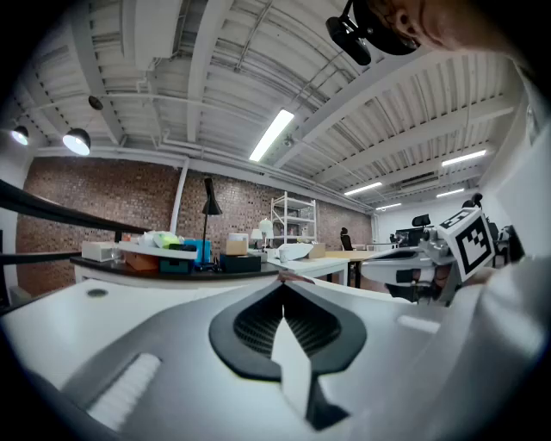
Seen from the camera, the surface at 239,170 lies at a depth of 305.2 centimetres.
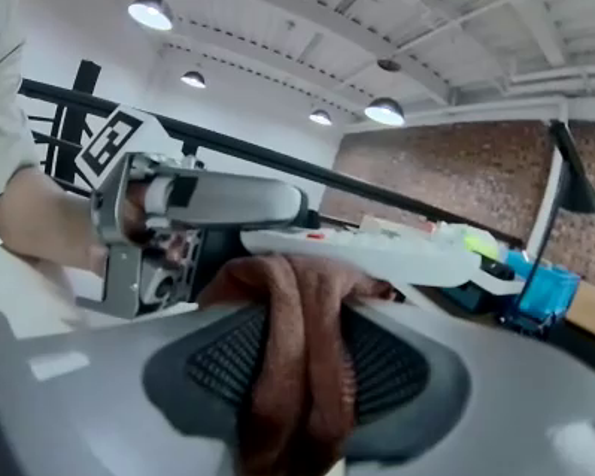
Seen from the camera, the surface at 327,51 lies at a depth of 292.3 centimetres.
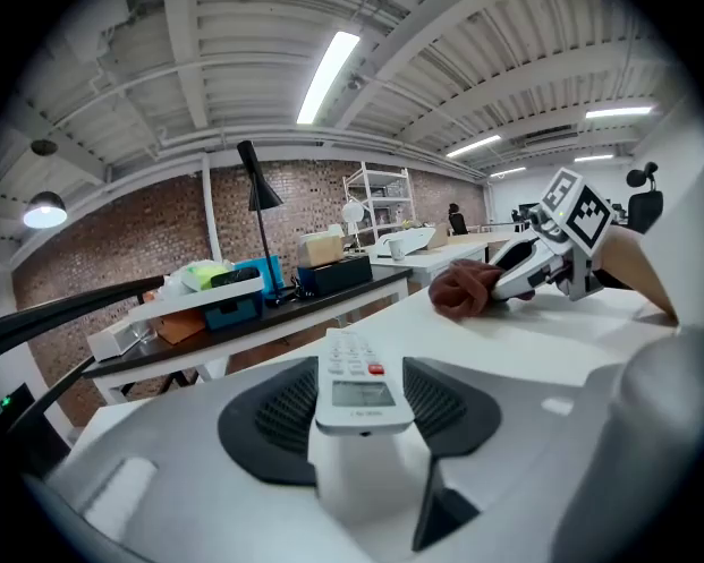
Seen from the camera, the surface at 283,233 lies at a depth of 241.8 centimetres.
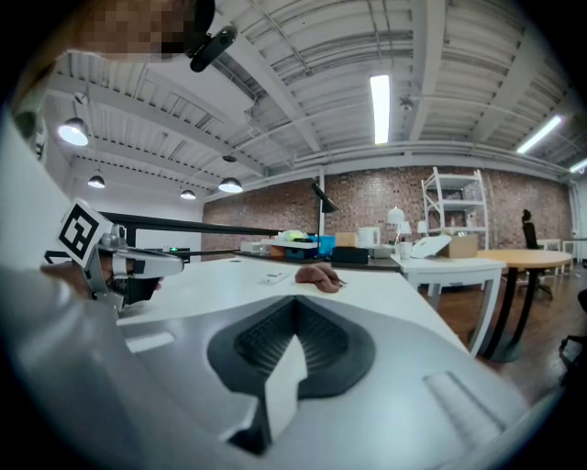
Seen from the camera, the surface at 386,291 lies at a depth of 29.4 centimetres.
